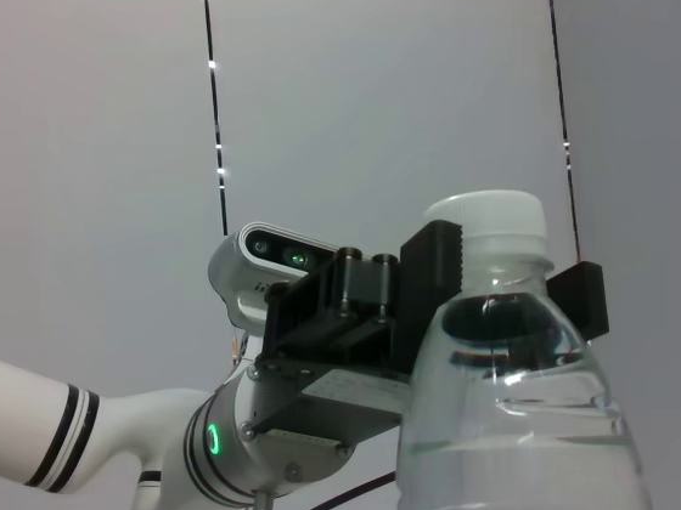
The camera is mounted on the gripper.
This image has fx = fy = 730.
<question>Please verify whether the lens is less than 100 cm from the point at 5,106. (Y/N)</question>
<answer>Y</answer>
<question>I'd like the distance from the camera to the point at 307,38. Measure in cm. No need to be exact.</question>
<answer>About 80 cm</answer>
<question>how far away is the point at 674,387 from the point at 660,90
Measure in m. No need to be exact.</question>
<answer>About 0.28 m</answer>
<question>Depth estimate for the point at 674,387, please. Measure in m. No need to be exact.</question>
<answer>About 0.71 m</answer>
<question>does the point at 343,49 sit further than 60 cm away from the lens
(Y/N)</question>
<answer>Y</answer>
